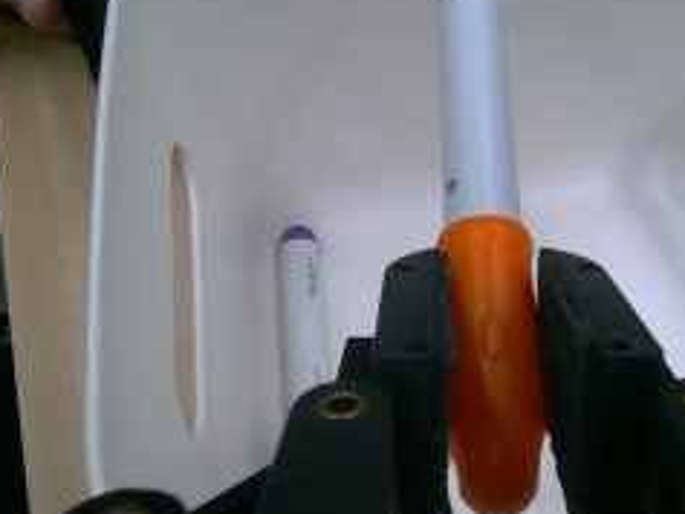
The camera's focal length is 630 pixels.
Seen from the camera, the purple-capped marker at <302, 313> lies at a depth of 251 mm.
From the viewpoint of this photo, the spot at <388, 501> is 55 mm away.
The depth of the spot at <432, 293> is 86 mm.
